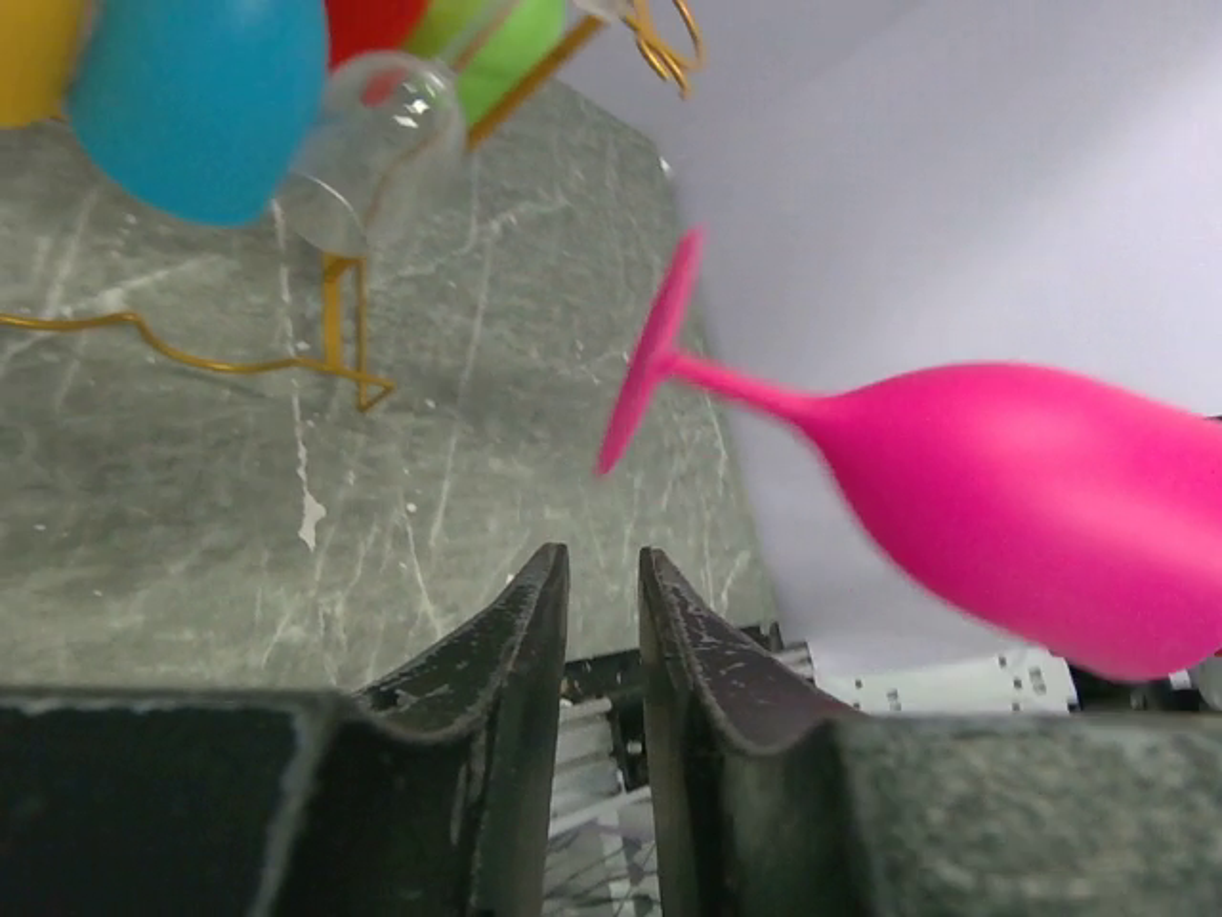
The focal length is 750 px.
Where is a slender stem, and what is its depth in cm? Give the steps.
Pixel: (791, 405)
Edge pixels: (669, 363), (810, 412)
Apparent size = √((810 - 669)² + (412 - 363)²) = 149 px
Actual size ≈ 4.4 cm
Distance from the camera = focal length × actual size / apparent size = 750 × 4.4 / 149 = 22.1 cm
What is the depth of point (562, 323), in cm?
78.7
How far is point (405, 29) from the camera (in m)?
0.389
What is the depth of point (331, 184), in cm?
34.3
